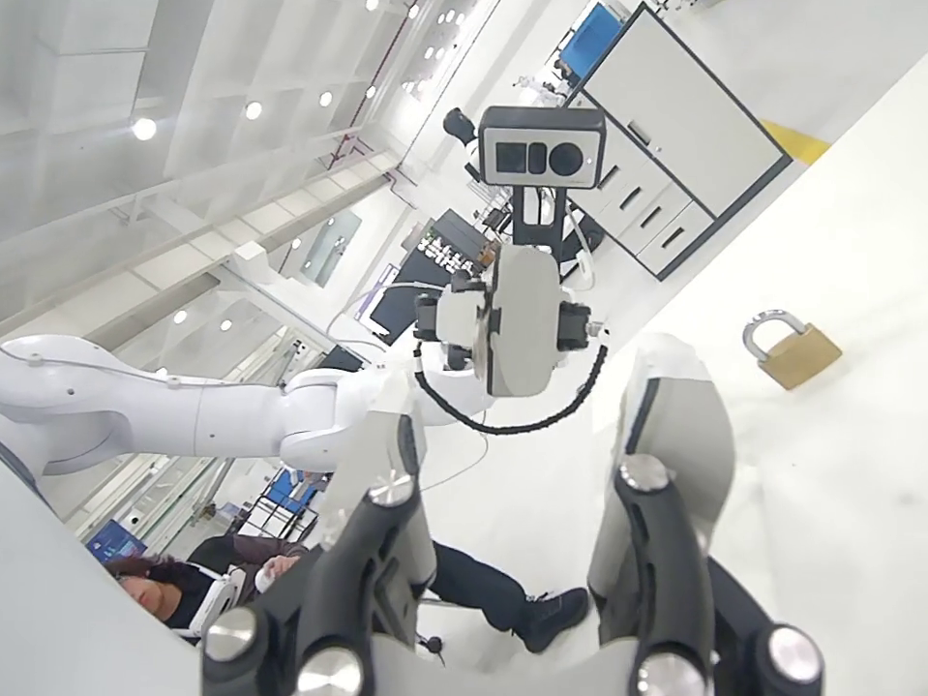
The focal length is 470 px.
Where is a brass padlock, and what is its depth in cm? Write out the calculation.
Pixel: (804, 351)
Edge pixels: (763, 370), (809, 325)
Apparent size = sqrt((809 - 763)**2 + (370 - 325)**2) = 64 px
Actual size ~ 4.1 cm
Depth = focal length * actual size / apparent size = 470 * 4.1 / 64 = 30.1 cm
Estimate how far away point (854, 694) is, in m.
0.190
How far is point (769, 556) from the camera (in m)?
0.265
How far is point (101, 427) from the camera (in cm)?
46.7
